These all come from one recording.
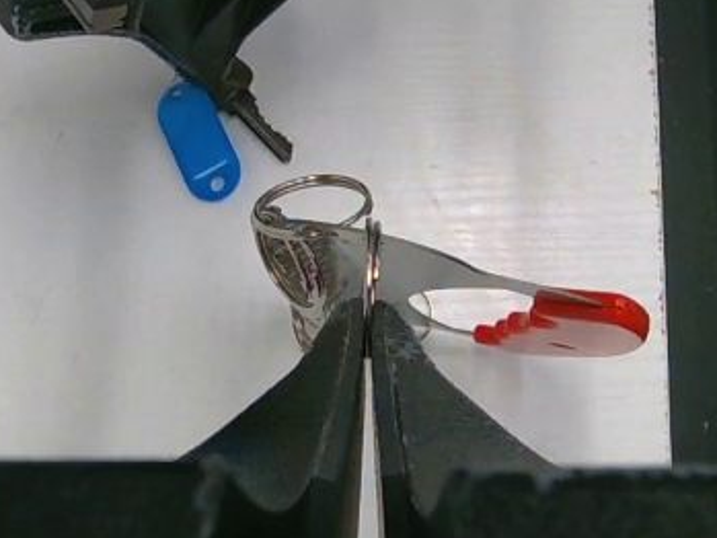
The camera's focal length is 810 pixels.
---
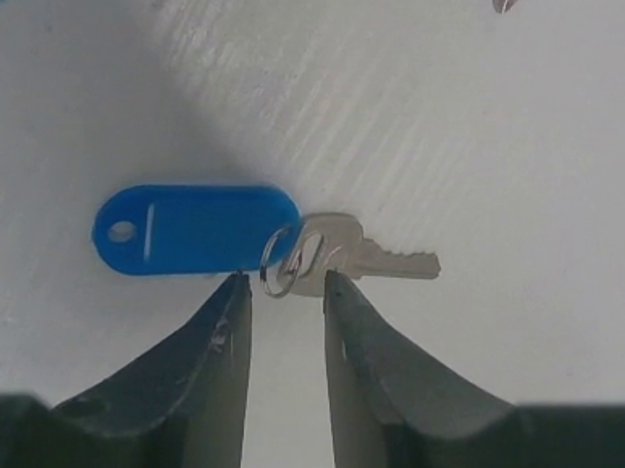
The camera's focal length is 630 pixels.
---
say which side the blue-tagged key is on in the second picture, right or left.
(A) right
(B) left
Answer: B
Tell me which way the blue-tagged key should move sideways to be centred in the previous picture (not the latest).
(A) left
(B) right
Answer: B
